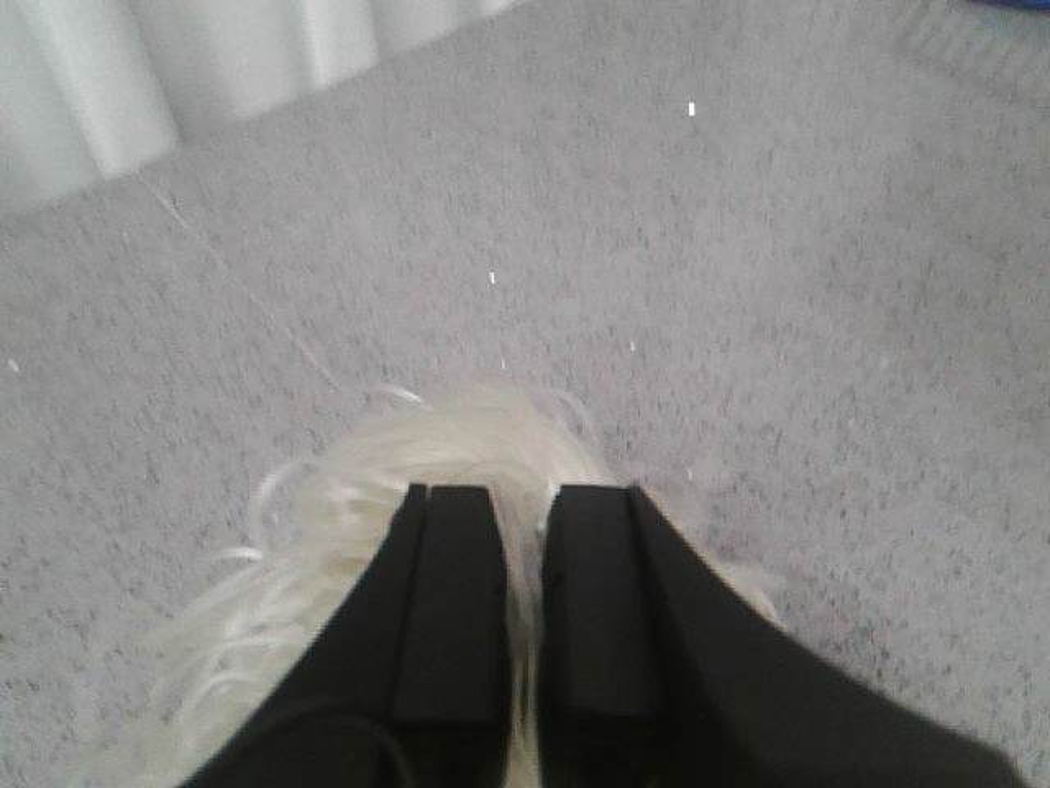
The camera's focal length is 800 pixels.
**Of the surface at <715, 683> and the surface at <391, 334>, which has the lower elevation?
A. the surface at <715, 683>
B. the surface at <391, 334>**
B. the surface at <391, 334>

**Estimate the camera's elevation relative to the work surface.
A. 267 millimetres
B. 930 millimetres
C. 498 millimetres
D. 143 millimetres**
A. 267 millimetres

